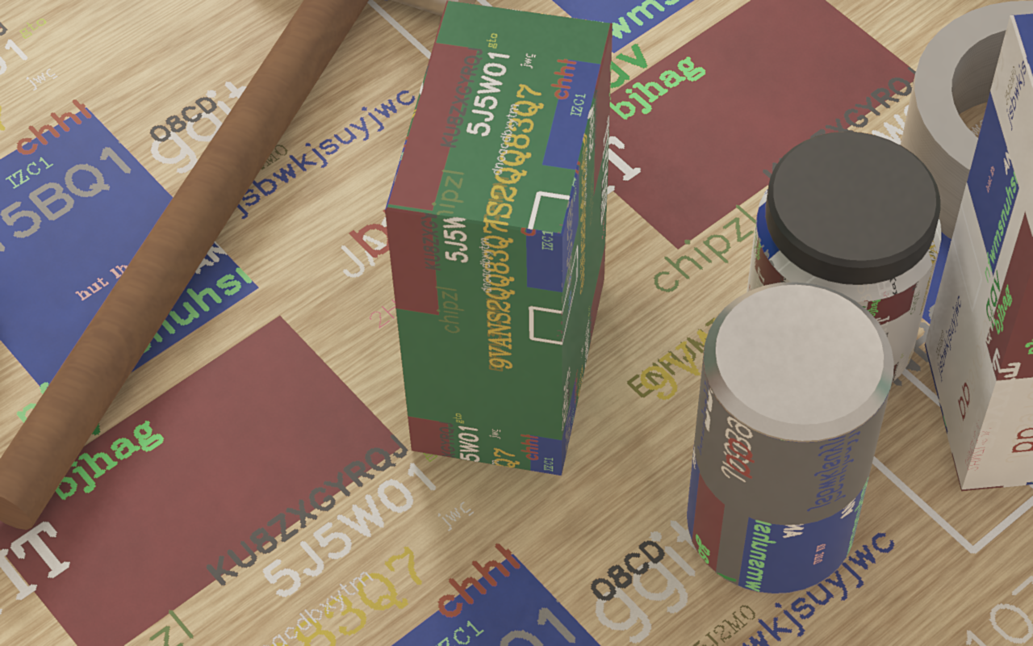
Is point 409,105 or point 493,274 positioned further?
point 409,105

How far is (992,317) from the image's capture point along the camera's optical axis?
2.521ft

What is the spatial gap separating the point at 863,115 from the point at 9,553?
417mm

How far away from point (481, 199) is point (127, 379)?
224 millimetres

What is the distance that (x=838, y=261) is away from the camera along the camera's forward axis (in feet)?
2.574

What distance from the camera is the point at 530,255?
724 millimetres

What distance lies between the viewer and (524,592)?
2.678 ft

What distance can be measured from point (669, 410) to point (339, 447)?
0.444 ft

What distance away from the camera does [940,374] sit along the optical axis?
2.801 feet

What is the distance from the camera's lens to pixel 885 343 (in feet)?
2.410

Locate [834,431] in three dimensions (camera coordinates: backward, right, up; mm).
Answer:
(-716, 108, -37)

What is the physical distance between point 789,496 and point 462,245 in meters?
0.147

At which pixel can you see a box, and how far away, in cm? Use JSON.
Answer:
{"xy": [502, 233], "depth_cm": 71.7}

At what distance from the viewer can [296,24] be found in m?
0.951

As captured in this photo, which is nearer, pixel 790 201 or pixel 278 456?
pixel 790 201

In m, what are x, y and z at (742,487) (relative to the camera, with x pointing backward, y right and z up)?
(-0.752, 0.080, -0.059)

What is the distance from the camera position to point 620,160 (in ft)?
3.070

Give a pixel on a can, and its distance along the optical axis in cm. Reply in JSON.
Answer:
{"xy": [785, 434], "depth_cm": 71.5}

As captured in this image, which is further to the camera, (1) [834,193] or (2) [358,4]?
(2) [358,4]
